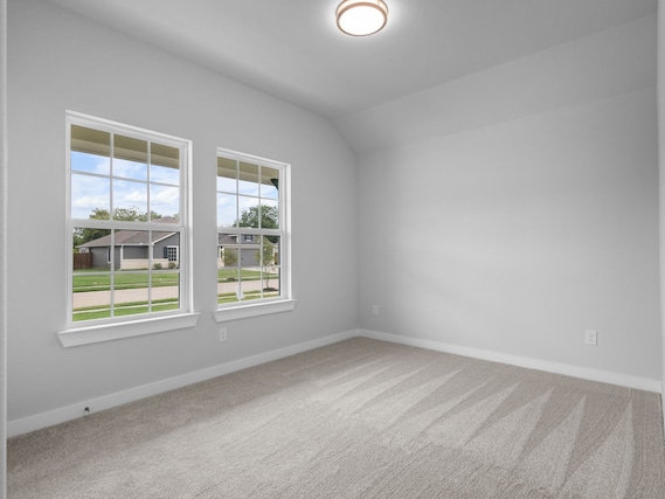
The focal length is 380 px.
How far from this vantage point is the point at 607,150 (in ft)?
10.4

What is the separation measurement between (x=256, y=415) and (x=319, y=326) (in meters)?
1.90

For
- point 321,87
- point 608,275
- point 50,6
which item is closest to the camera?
point 50,6

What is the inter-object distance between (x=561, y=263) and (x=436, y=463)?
2.32 metres

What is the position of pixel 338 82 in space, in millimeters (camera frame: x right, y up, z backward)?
(60, 1605, -3657)

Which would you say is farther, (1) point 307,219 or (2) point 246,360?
(1) point 307,219

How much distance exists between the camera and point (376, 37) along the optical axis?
2.90m

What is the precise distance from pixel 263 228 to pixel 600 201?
3149 mm

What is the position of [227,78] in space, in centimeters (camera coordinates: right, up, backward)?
(-97, 158, -356)

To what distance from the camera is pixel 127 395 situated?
9.45 feet

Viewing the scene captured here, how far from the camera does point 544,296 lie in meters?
3.52

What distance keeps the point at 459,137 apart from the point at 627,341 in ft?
8.08

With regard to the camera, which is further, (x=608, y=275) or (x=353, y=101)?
(x=353, y=101)

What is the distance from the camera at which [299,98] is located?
159 inches

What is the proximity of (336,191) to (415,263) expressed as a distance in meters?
1.32

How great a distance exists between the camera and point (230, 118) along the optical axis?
361 centimetres

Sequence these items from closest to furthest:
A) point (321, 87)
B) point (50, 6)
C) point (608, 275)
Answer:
point (50, 6), point (608, 275), point (321, 87)

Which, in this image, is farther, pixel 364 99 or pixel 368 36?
pixel 364 99

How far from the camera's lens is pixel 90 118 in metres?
2.77

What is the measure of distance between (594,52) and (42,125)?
13.1 ft

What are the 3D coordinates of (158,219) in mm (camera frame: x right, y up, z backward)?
(-1436, 251, -3203)

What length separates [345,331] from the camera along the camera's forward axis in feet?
15.8

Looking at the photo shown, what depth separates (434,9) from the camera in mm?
2528
